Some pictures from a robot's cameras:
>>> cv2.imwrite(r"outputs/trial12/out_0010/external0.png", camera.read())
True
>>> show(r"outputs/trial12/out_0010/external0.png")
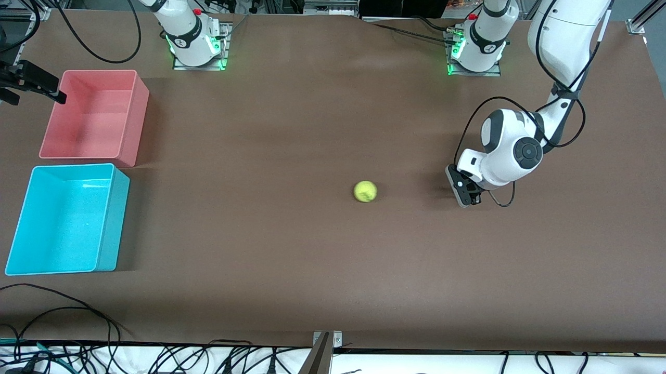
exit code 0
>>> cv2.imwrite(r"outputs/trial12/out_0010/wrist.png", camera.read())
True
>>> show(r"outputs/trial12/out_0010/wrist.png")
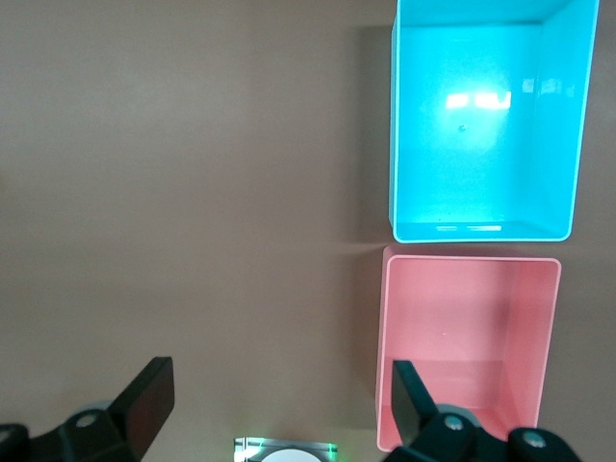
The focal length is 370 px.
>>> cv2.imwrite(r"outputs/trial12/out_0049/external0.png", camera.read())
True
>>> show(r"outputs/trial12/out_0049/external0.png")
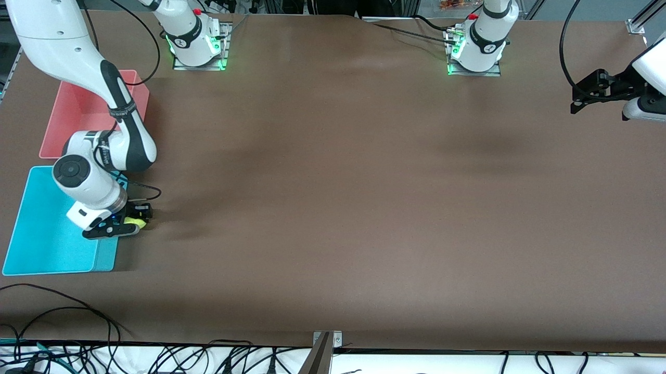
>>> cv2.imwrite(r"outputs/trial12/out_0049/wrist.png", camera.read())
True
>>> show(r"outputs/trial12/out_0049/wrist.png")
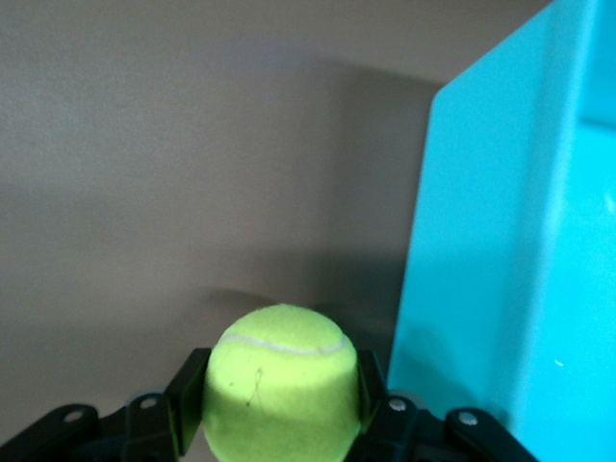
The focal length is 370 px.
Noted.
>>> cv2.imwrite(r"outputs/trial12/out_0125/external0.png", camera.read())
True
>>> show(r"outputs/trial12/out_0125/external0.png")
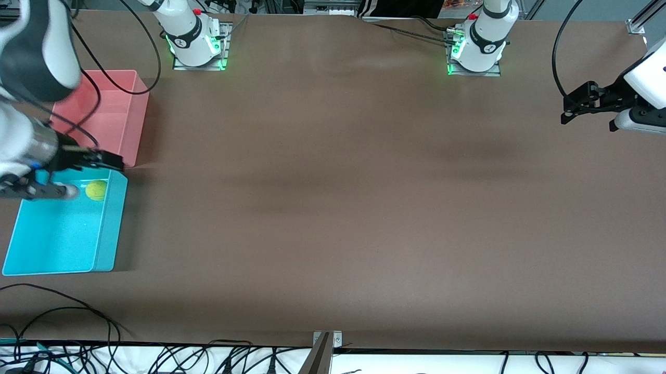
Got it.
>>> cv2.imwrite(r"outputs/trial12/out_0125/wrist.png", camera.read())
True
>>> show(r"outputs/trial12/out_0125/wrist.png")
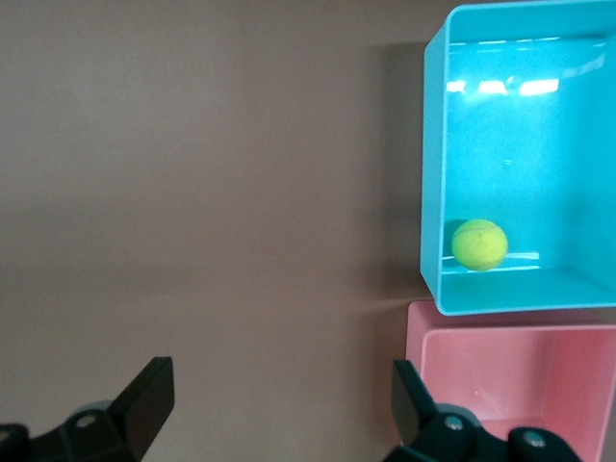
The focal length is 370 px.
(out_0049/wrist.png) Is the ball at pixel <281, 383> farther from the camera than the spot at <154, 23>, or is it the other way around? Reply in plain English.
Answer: Of the ball at pixel <281, 383> and the spot at <154, 23>, the one sitting further away is the spot at <154, 23>.
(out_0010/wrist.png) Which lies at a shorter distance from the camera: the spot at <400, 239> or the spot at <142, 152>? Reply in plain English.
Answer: Between the spot at <400, 239> and the spot at <142, 152>, the one more in the foreground is the spot at <400, 239>.
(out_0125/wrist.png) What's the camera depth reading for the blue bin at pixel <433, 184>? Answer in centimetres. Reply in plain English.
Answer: The z-distance from the camera to the blue bin at pixel <433, 184> is 40.4 centimeters.
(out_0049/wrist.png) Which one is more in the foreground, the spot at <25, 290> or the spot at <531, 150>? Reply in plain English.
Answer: Looking at the spot at <25, 290> and the spot at <531, 150>, the camera sits closer to the spot at <531, 150>.
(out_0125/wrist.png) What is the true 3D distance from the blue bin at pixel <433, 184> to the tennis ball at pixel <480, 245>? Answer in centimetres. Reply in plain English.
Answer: A string stretched from the blue bin at pixel <433, 184> to the tennis ball at pixel <480, 245> would measure 10.0 centimeters.
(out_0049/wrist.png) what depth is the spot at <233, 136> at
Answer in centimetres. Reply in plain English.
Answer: The distance between the lens and the spot at <233, 136> is 17.3 centimeters.
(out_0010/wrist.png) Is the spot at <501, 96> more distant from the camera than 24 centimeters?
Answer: Yes.
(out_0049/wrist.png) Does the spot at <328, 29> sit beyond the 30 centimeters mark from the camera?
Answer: No.
